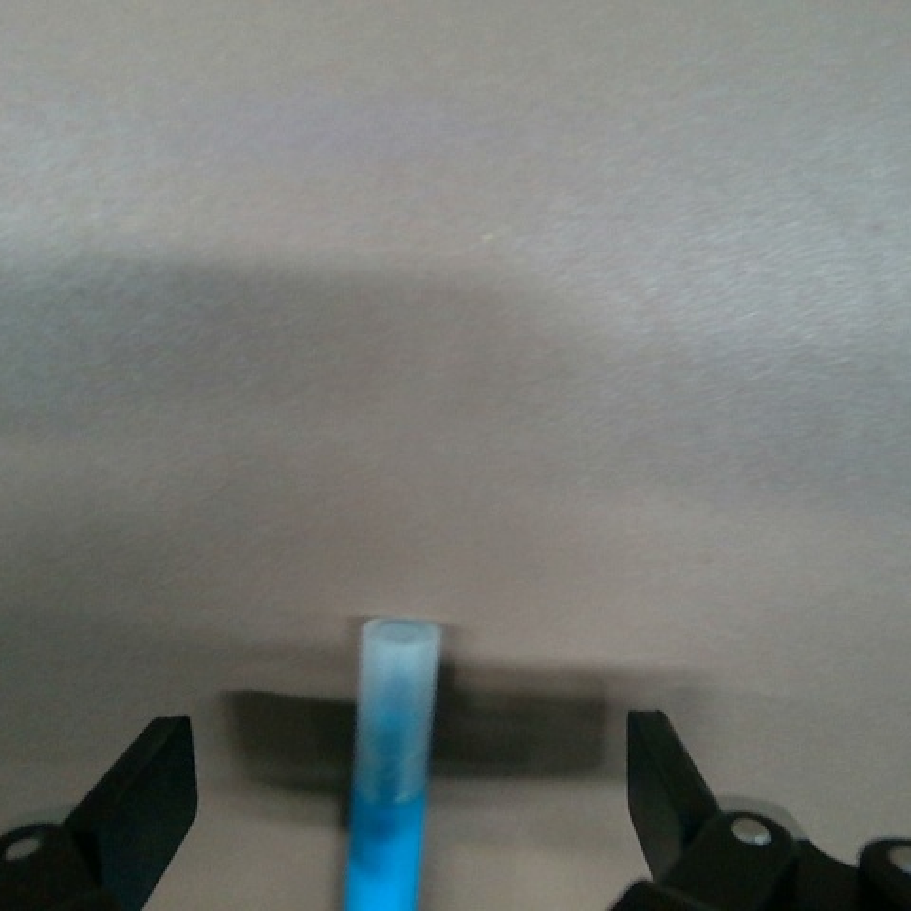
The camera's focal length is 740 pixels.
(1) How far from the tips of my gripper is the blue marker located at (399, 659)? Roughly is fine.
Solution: 27 mm
